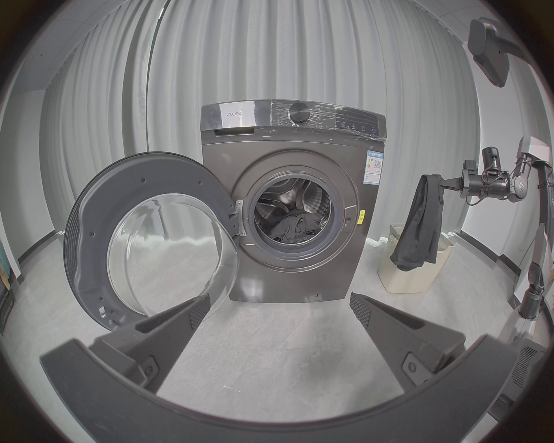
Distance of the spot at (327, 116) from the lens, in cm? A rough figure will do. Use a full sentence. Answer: From the lens, the spot at (327, 116) is about 37 cm away.
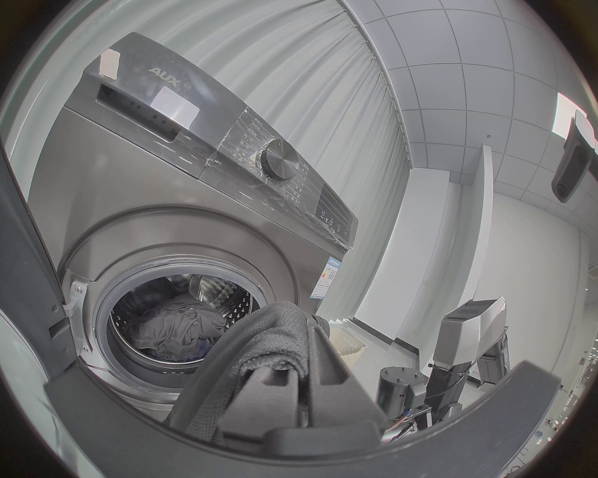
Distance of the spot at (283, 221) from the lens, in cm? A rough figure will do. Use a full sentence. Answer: From the lens, the spot at (283, 221) is about 26 cm away.
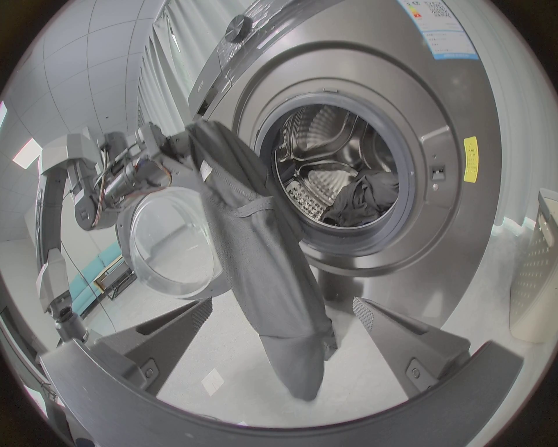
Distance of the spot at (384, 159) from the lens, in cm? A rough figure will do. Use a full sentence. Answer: From the lens, the spot at (384, 159) is about 37 cm away.
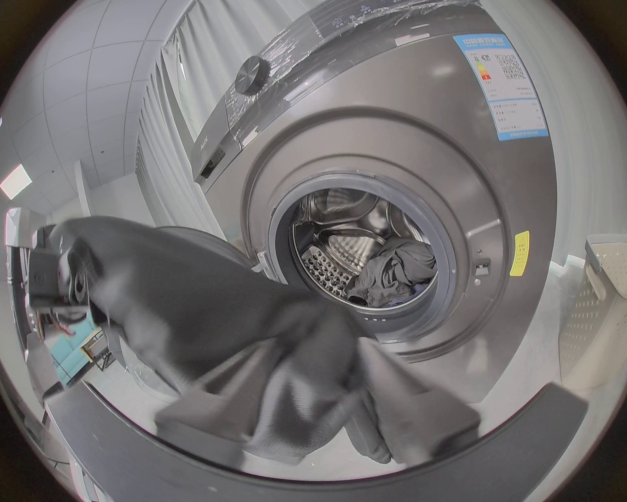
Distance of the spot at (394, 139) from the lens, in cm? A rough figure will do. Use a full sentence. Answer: From the lens, the spot at (394, 139) is about 14 cm away.
